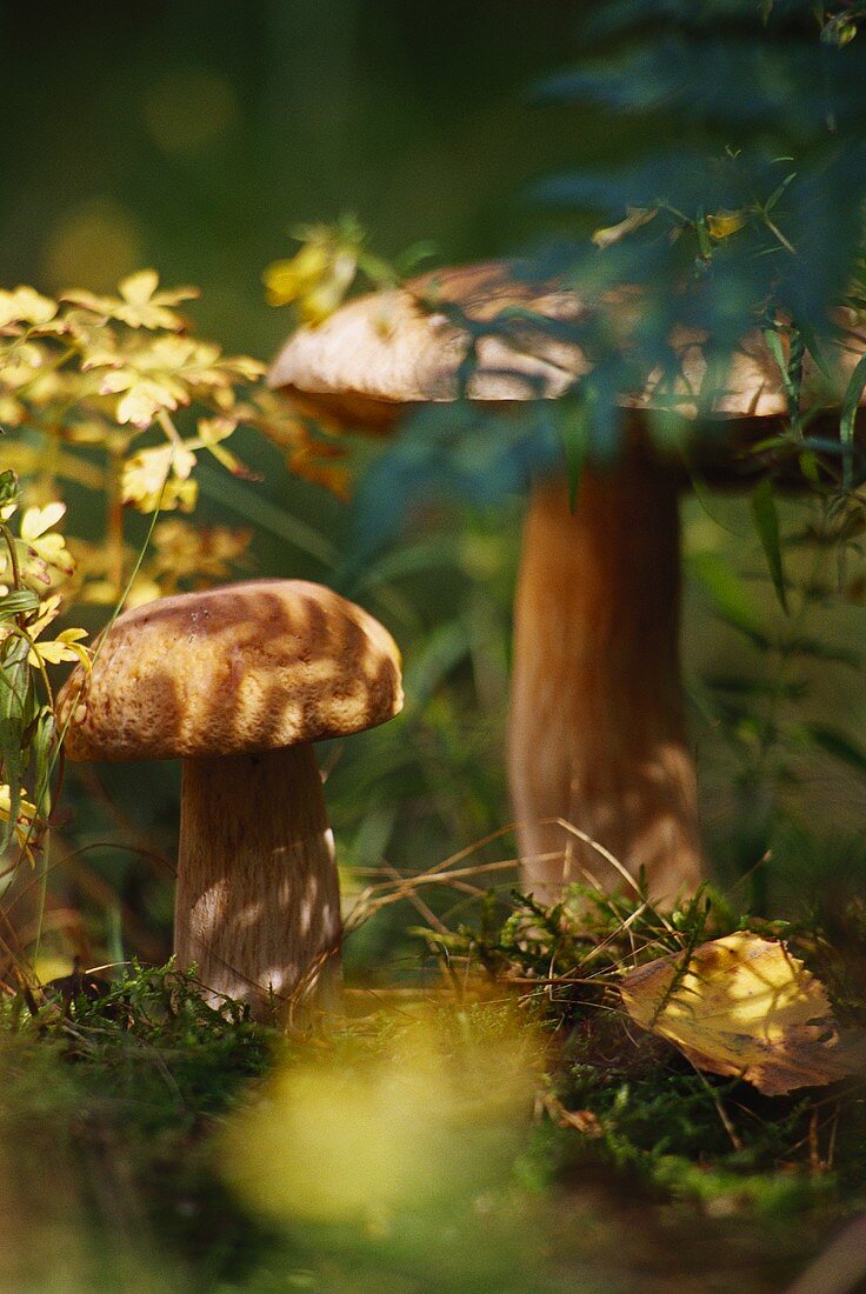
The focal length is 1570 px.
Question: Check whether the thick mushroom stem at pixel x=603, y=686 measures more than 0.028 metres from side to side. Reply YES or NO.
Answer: YES.

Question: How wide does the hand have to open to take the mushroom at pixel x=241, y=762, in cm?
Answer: 9.1

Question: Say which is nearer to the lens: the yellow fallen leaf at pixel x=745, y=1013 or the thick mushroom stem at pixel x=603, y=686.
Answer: yellow fallen leaf

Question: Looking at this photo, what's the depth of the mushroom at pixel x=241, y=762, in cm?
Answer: 35.1

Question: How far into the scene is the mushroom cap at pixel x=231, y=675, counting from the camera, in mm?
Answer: 315

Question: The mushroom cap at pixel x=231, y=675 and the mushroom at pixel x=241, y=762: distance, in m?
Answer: 0.041

